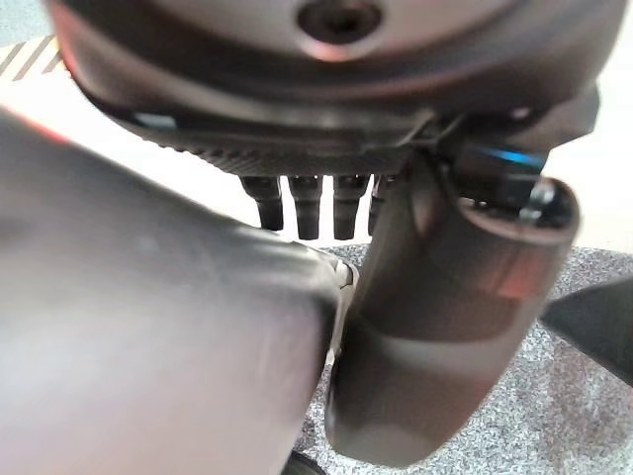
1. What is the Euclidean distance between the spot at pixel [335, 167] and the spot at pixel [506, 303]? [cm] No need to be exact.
5 cm.
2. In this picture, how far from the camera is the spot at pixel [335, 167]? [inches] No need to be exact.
3 in.
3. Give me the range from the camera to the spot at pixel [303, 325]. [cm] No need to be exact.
8 cm.
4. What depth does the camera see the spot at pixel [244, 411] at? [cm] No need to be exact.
7 cm.
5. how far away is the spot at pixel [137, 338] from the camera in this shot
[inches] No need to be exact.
2 in.
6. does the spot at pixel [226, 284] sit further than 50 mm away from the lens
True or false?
True.
